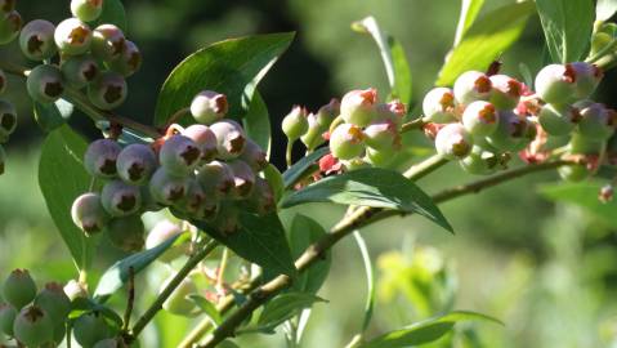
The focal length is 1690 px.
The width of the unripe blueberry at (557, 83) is 0.4 inches.
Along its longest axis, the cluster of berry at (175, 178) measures 2.0 inches.
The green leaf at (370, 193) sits 17.8 inches from the camera.
